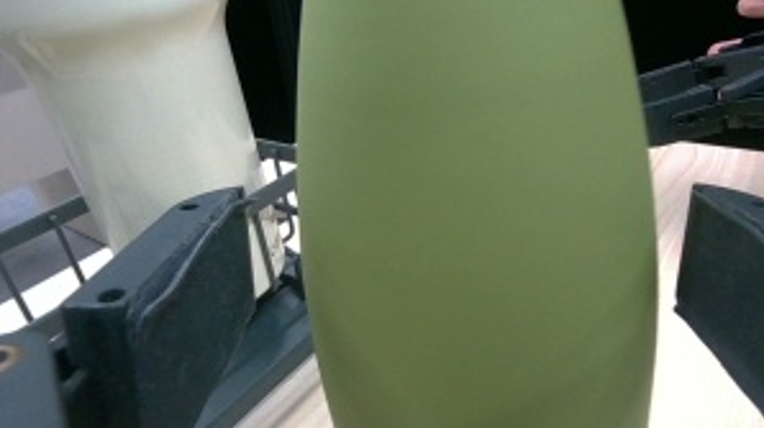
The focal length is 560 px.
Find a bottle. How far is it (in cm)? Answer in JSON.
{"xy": [478, 201], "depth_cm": 7.7}
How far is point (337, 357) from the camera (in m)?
0.097
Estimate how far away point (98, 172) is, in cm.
22.7
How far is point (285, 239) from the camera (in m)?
0.304
